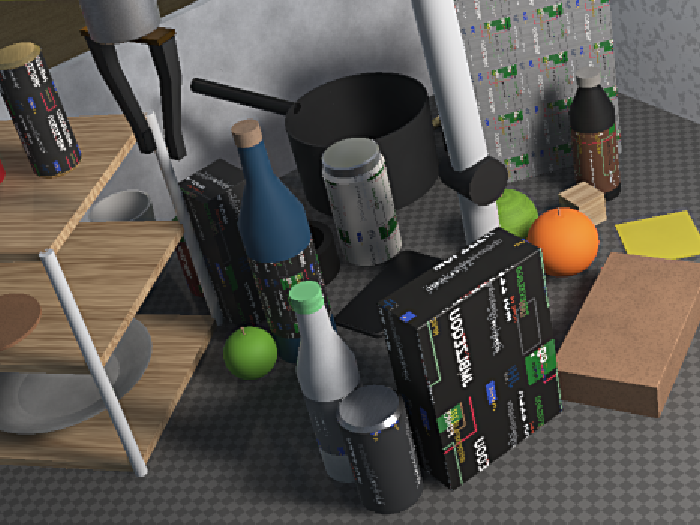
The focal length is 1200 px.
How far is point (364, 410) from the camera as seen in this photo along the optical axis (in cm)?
114.2

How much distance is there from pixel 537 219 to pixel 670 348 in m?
0.257

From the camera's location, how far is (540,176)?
5.340 feet

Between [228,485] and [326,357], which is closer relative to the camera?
[326,357]

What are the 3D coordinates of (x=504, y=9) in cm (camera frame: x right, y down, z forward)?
(19.0, -31.1, 148.8)

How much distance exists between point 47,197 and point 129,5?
0.989 feet

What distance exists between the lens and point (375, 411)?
3.732 ft

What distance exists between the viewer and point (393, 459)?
114.7 centimetres

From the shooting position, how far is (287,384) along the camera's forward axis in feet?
4.543

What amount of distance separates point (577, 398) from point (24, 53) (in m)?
0.665

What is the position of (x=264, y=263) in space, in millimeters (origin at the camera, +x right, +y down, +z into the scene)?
(-94, 1, 1326)

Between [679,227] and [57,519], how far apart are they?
80.7 cm

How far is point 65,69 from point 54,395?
0.541 m

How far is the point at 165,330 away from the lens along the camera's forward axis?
149.7 cm

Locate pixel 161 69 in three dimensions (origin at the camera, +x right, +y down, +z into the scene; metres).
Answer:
(-0.162, -0.165, 1.030)

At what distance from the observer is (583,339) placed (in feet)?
4.191

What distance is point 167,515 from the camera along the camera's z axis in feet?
4.115

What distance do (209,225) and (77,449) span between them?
295mm

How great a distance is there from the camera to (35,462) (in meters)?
1.353
